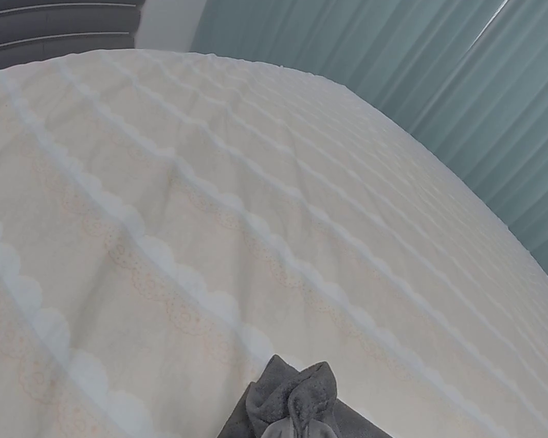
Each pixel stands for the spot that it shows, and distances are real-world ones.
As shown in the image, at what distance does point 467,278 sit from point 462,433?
0.25 metres

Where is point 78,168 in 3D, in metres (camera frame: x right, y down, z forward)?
(-0.153, -0.047, 0.191)

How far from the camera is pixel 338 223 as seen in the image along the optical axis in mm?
273

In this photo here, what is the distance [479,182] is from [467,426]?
148.5 cm

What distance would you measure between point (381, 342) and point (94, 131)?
1.046 feet

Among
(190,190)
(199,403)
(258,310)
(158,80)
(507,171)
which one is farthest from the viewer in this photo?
(507,171)

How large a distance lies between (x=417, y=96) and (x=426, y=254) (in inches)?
52.68

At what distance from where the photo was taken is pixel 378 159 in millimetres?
509

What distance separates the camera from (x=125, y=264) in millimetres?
147

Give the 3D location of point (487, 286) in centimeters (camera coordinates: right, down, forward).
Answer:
(34.8, 9.2, 34.8)

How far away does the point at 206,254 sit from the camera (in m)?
0.18

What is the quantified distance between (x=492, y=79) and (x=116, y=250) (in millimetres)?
1660

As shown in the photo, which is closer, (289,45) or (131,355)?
(131,355)

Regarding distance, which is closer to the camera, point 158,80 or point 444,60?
point 158,80

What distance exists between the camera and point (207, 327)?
139mm

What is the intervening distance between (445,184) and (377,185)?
445 millimetres

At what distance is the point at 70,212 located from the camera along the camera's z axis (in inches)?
6.24

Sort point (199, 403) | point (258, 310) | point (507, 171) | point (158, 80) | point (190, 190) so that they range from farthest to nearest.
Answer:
point (507, 171), point (158, 80), point (190, 190), point (258, 310), point (199, 403)

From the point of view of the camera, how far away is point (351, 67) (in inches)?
57.12

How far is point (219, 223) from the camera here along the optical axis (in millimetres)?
203

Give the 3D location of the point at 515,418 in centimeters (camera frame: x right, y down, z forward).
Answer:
(26.6, 19.9, 16.4)

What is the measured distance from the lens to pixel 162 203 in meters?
0.20

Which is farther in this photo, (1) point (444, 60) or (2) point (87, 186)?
(1) point (444, 60)
